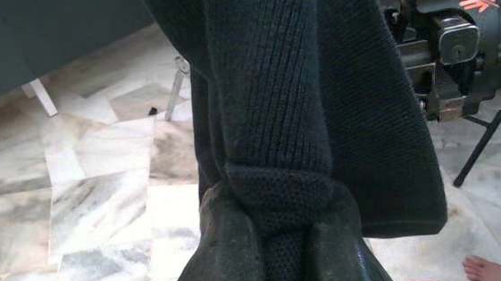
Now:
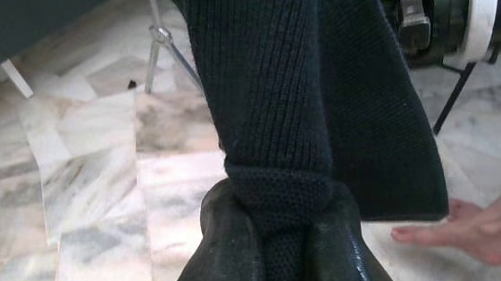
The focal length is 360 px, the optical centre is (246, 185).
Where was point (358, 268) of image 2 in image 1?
on the gripper
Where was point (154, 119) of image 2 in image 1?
[171, 147]
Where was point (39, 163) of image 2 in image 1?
[52, 180]
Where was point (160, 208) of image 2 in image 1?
[166, 237]
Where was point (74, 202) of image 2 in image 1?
[81, 224]
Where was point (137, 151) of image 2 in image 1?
[151, 177]
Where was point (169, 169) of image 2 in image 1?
[180, 199]
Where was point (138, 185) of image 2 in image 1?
[147, 211]
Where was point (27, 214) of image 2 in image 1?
[32, 231]
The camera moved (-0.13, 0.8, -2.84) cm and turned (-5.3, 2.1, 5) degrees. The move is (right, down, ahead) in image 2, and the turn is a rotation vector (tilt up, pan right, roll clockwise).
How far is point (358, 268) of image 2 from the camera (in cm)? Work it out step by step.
Match in image 1: it moves with the camera, so can't triangulate
Depth ~ 6.2 cm
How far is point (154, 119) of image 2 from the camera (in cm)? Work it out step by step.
Match in image 1: (171, 147)
Lens distortion: small
Without the rotation = (171, 147) rotated by (5.3, -2.1, -5) degrees = (151, 120)
Shift in x = 151 - 154 = -3 px, too small to triangulate
Depth ~ 126.6 cm
